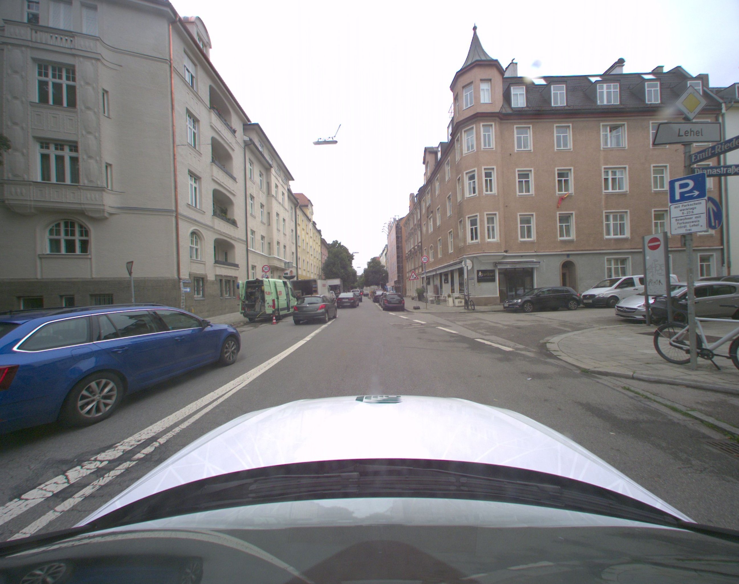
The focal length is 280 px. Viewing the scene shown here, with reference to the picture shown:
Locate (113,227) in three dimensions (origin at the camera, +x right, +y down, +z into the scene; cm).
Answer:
(-1454, -346, 1540)

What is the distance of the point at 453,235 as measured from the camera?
25234 millimetres

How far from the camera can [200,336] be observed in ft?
17.4

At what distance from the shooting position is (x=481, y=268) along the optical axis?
67.8 ft

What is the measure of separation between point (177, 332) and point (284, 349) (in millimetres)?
3059

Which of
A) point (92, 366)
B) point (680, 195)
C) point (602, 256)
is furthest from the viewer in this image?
point (602, 256)

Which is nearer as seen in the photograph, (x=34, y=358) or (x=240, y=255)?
(x=34, y=358)

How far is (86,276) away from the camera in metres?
15.0

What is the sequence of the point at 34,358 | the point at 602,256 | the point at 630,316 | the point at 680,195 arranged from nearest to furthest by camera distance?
the point at 34,358 < the point at 680,195 < the point at 630,316 < the point at 602,256

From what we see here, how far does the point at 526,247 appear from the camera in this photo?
2073cm

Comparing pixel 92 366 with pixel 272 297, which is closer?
pixel 92 366

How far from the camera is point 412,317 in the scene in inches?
629

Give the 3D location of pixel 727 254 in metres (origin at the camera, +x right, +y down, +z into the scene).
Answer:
(26.77, -2.69, 21.00)

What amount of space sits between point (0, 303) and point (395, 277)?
2086 inches

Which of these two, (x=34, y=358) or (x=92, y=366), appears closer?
(x=34, y=358)

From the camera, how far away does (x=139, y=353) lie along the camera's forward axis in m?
4.05

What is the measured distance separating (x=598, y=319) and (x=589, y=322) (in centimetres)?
102

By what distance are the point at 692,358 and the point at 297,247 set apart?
4618cm

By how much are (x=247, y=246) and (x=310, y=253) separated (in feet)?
104

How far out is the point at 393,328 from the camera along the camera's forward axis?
37.1 ft

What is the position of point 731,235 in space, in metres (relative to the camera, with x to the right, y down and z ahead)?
(27.10, -4.10, 21.02)

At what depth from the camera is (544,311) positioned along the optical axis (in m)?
15.2

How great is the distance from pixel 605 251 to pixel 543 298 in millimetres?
9663
